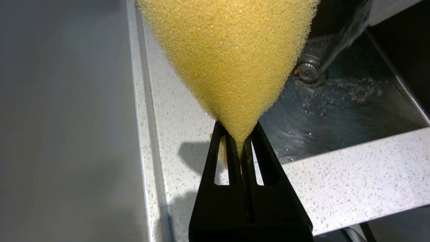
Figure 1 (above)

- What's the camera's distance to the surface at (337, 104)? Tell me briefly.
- Estimated at 0.607 metres.
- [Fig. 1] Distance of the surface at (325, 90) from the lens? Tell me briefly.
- 0.631 metres.
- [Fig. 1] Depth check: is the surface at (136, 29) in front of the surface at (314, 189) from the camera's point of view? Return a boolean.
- false
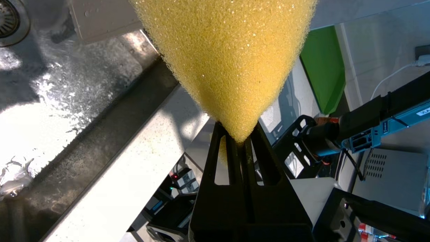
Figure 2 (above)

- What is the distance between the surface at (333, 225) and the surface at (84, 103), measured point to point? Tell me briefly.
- Around 0.543 metres, point to point.
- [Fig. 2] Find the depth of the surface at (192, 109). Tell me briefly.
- Approximately 0.459 metres.
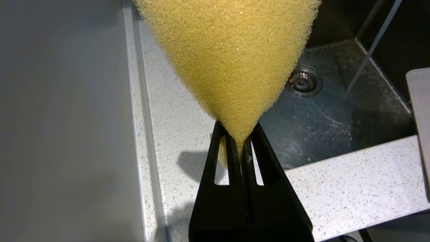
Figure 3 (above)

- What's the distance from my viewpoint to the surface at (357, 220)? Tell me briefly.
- About 0.292 metres.
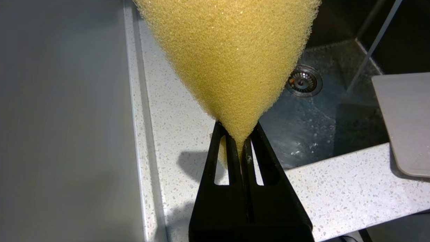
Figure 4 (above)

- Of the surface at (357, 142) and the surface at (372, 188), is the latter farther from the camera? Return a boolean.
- false
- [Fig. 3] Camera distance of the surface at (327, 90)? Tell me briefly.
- The depth is 0.652 metres.
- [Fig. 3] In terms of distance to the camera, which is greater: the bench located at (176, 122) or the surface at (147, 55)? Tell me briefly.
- The surface at (147, 55) is further away.
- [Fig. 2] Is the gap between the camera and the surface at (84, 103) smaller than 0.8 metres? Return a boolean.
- true
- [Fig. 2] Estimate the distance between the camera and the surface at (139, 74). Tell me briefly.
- 0.593 metres.
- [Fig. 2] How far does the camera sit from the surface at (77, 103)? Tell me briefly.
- Looks like 0.517 metres.
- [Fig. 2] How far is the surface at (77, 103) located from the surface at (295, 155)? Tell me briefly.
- Estimated: 0.569 metres.
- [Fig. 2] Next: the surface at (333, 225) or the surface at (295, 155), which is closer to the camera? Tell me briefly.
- That would be the surface at (333, 225).
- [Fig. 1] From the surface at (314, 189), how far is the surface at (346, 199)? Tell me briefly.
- ~0.043 metres
